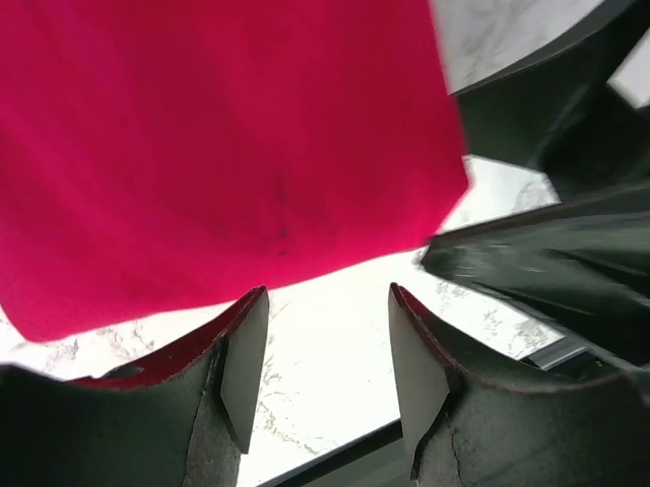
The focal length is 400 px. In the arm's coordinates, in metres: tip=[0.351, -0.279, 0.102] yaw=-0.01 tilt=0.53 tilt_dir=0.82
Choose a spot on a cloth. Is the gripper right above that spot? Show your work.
Cloth: pixel (289, 172)
Going straight down, the gripper lands at: (300, 256)
Gap right in the picture ≈ -0.001 m
Gap up in the picture ≈ 0.036 m
Picture right, in the arm's axes = (cos(yaw), sin(yaw)) = (cos(-0.01), sin(-0.01)) = (1.000, -0.010)
Picture up, in the arm's axes = (-sin(yaw), cos(yaw)) = (0.010, 1.000)
Move = gap right × picture right + gap up × picture up = -0.001 × (1.000, -0.010) + 0.036 × (0.010, 1.000) = (-0.001, 0.036) m
Target = tip + move = (0.351, -0.279) + (-0.001, 0.036) = (0.350, -0.243) m
Length of the move = √((-0.001)² + 0.036²) = 0.036 m
Lined up (within 0.02 m)? 0.036 ≥ 0.02, so no
